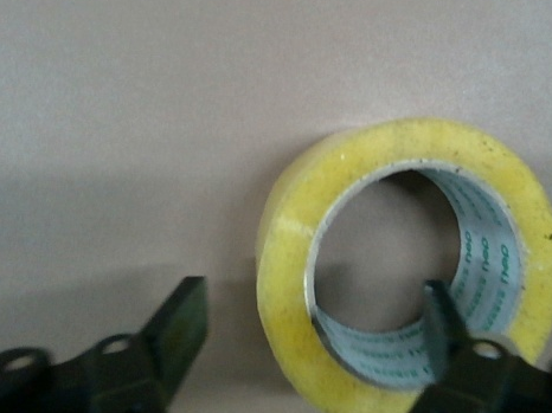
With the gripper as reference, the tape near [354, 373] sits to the right.
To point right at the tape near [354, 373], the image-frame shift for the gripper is down.
